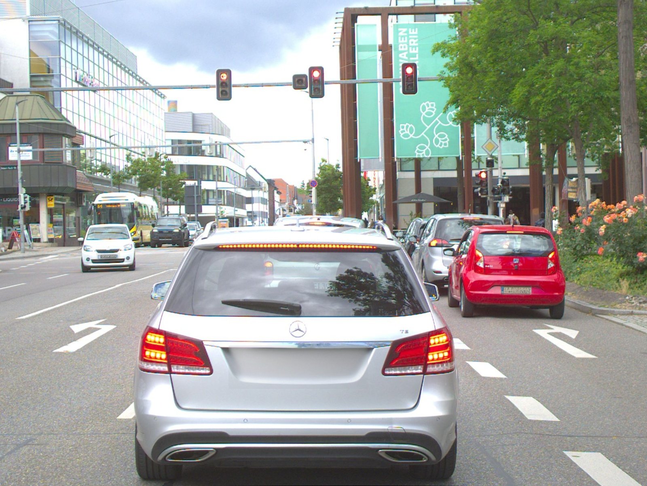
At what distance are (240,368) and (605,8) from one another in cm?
2945

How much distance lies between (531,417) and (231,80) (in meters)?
36.0

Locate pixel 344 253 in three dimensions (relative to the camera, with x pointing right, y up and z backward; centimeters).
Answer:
(11, -6, -738)

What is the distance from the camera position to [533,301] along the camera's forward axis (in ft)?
70.2

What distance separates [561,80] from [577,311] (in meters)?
10.2

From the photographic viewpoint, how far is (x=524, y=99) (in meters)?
34.1

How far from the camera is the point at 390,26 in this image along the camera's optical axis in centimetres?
7582

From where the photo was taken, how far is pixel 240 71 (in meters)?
45.7

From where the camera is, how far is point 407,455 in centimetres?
695

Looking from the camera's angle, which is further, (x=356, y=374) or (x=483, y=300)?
(x=483, y=300)

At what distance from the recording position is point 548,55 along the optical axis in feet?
127

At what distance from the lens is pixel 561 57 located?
33164 millimetres

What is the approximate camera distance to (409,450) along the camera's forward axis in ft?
23.0

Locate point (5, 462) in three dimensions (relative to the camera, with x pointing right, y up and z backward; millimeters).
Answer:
(-1972, -1351, -8610)

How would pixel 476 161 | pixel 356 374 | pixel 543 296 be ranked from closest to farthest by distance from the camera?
pixel 356 374 → pixel 543 296 → pixel 476 161

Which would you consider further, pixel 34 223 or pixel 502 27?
pixel 34 223

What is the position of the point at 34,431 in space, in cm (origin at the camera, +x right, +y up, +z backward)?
(-208, -135, -1003)

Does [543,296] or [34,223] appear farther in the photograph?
[34,223]

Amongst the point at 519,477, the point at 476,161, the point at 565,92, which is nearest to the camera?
the point at 519,477

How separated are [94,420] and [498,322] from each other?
11.0 m

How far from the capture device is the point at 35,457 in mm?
8733

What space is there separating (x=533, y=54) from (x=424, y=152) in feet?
139

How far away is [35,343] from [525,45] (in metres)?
19.6
